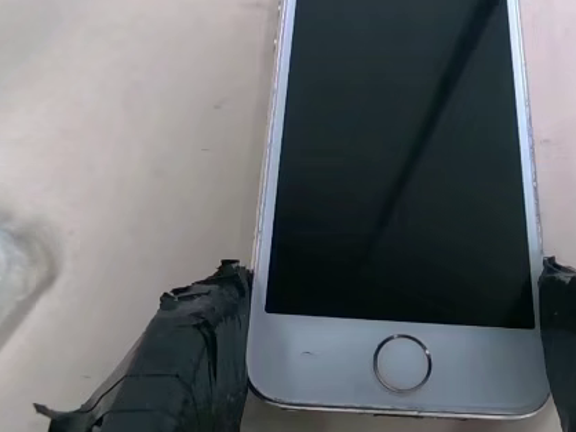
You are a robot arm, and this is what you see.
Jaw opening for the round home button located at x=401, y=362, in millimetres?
10 millimetres
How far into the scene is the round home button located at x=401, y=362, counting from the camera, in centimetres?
9.5 centimetres
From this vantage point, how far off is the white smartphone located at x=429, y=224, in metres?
0.106 metres
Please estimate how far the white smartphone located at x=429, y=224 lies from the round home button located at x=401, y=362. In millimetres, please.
27 millimetres
